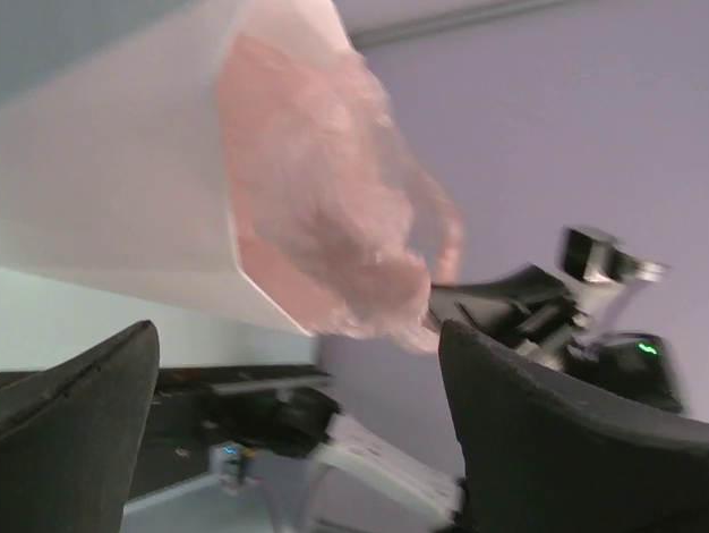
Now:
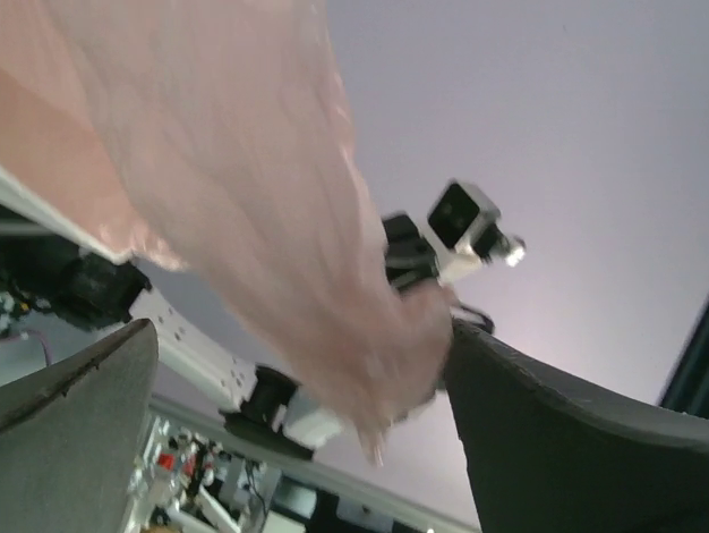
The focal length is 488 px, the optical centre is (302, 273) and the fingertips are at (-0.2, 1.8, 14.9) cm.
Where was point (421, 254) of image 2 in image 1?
[551, 288]
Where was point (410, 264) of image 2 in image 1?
[545, 297]
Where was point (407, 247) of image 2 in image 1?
[538, 286]
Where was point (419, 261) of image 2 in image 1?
[552, 293]
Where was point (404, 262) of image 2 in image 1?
[540, 296]
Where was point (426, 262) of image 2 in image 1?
[557, 293]
